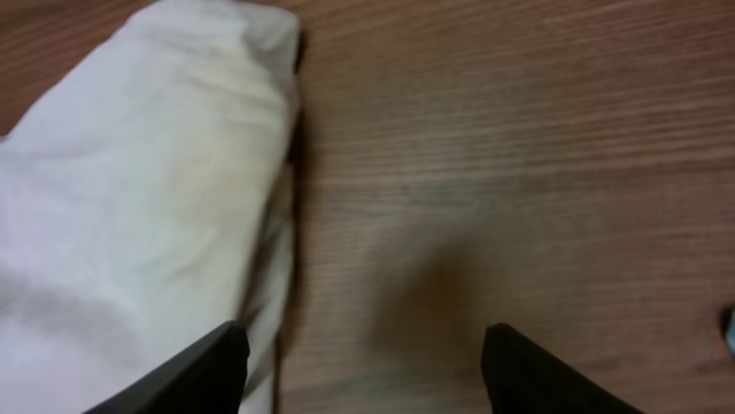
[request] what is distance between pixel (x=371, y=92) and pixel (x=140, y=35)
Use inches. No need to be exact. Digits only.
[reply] 5
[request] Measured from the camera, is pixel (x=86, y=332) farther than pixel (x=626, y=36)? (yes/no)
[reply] yes
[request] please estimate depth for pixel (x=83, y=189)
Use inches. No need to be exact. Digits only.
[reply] 8
